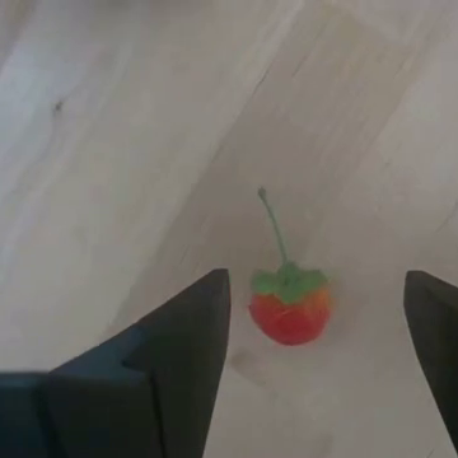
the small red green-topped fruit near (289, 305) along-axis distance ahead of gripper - 21 mm.
